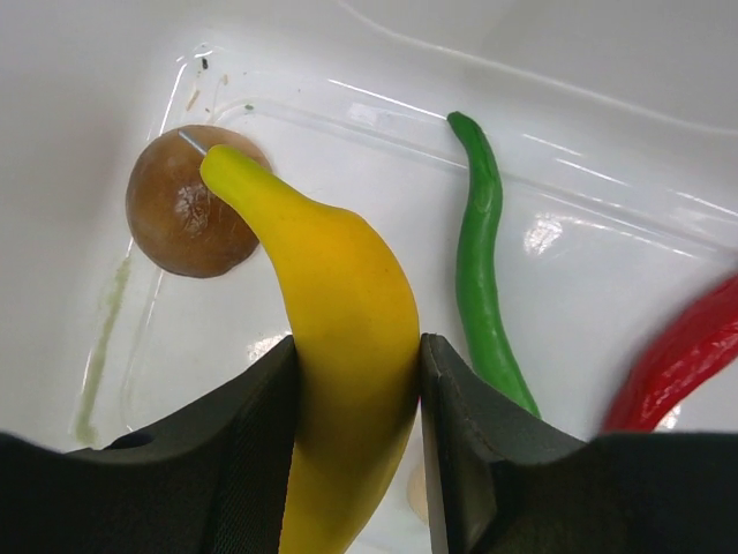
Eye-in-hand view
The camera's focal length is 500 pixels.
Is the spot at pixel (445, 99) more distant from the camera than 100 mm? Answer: Yes.
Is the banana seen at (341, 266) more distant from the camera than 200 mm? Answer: No.
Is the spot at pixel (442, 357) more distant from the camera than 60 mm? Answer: Yes.
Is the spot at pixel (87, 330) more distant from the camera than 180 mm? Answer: Yes.
